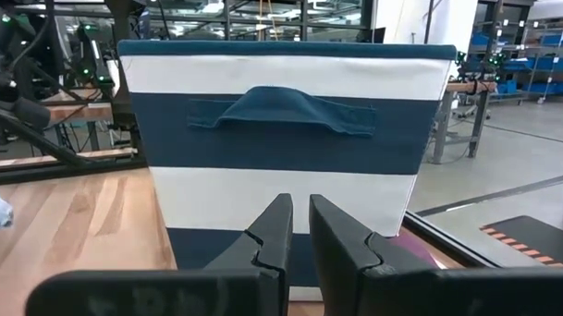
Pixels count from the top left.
I'd like the distance from the camera to the surface at (391, 22). Reply in plain English.
The camera is 189.2 inches from the surface at (391, 22).
Hey, which is nearer the camera, the surface at (361, 294) or the surface at (507, 17)? Reply in plain English.
The surface at (361, 294), it seems.
How far does the camera sit from the surface at (123, 102)? Reply in plain English.
25.4 inches.
Estimate how far from the lens the surface at (287, 215) is. Reply in plain English.
Depth: 3.4 inches.
What distance is the surface at (519, 31) from the camera at? Reply in plain English.
It's roughly 203.0 inches from the lens.
Estimate the distance from the camera to the surface at (409, 303). Reply in plain English.
Close to 1.7 inches.
